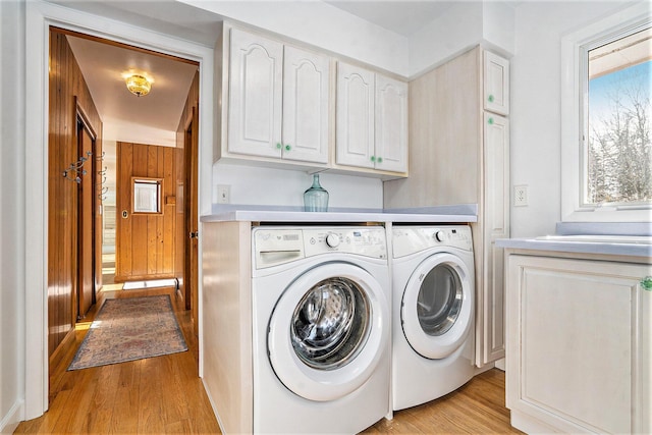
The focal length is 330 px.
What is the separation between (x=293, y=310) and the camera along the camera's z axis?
1233mm

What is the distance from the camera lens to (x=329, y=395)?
130cm

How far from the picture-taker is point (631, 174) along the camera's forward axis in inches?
65.9

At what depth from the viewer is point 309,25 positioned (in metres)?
1.96

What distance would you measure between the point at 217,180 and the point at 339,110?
2.94ft

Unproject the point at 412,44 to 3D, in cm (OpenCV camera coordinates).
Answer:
(61, -124, 236)

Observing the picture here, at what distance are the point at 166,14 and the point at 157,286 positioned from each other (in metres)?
3.96

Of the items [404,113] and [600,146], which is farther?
[404,113]

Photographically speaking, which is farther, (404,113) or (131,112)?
(131,112)

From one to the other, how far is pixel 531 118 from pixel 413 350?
5.19 feet

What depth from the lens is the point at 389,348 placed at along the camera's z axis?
1523mm

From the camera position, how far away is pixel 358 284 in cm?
142

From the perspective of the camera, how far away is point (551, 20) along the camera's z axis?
1950mm

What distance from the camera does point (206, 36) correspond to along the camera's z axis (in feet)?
6.22

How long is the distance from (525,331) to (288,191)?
158 centimetres

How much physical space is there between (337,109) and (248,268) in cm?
133

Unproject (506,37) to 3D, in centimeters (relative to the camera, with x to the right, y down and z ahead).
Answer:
(112, -111, 204)

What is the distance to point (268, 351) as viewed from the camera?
47.6 inches

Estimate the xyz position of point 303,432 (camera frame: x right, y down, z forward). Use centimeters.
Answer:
(-9, 83, 128)

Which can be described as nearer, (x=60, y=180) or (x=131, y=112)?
(x=60, y=180)

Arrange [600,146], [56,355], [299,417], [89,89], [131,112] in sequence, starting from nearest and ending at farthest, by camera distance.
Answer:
1. [299,417]
2. [600,146]
3. [56,355]
4. [89,89]
5. [131,112]

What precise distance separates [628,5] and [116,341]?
151 inches

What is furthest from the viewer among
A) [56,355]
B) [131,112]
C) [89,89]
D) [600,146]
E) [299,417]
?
[131,112]
